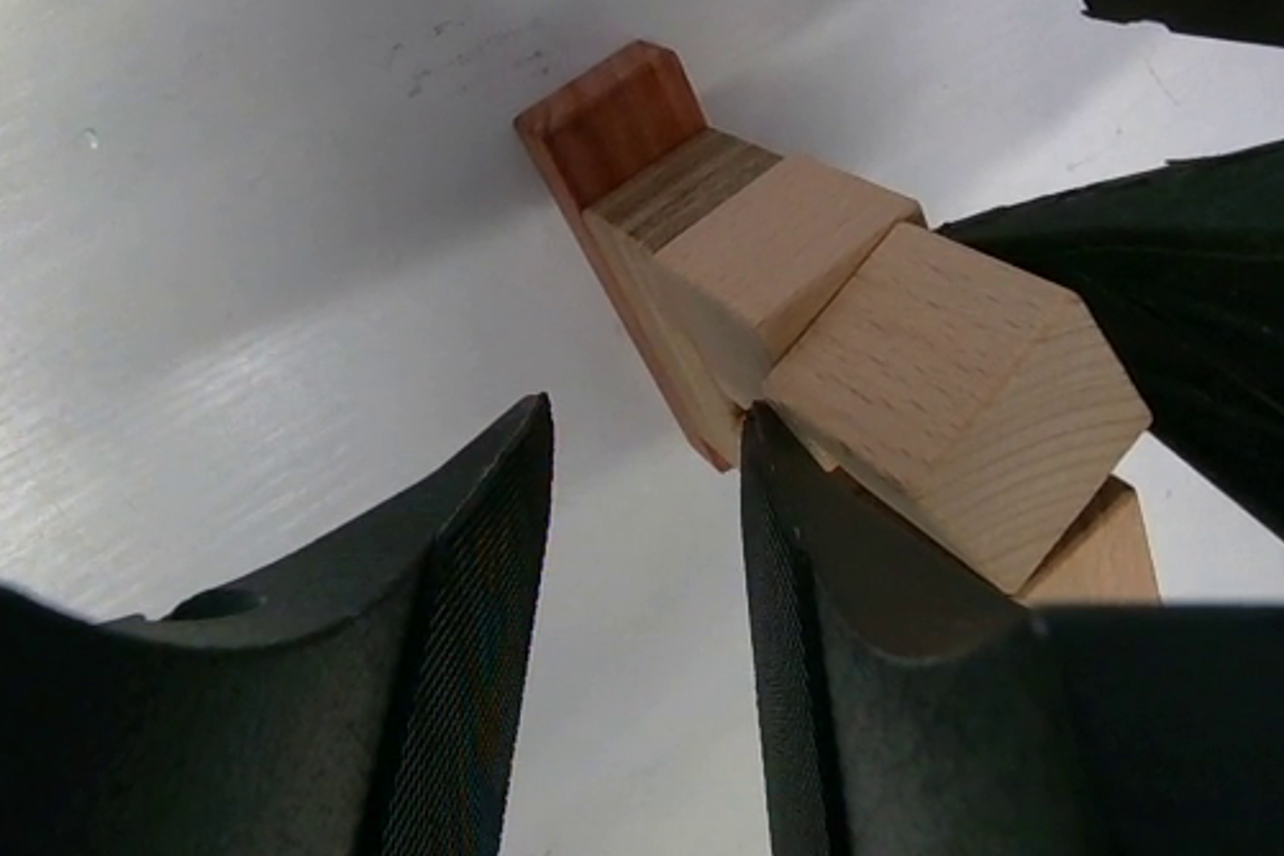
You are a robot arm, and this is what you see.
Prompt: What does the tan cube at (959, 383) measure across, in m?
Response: about 0.040 m

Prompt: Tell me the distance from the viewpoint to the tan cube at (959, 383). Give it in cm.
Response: about 11.3 cm

